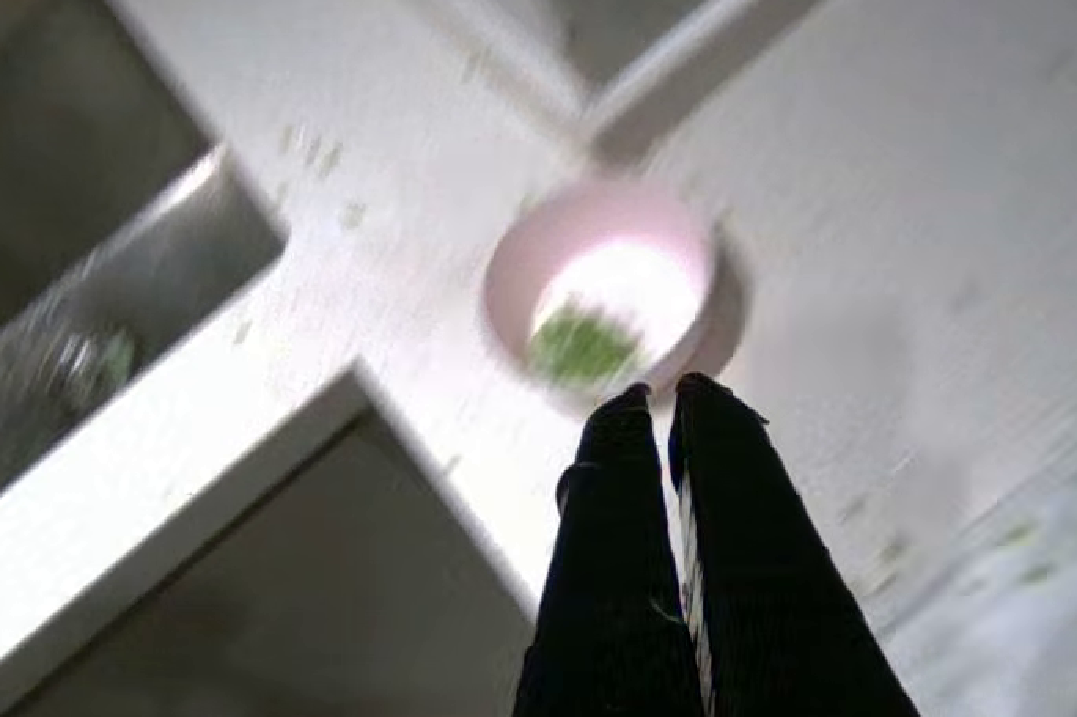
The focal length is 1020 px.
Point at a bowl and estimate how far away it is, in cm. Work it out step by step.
Position in the image: (602, 277)
Opposite edges: (485, 289), (711, 289)
Size in pixels = 711 − 485 = 226 px
Real size ≈ 11.5 cm
Depth = focal length × real size / size in pixels = 1020 × 11.5 / 226 = 51.9 cm
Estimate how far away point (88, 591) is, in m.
0.586
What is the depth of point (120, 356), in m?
0.932
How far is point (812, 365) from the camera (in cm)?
49.5
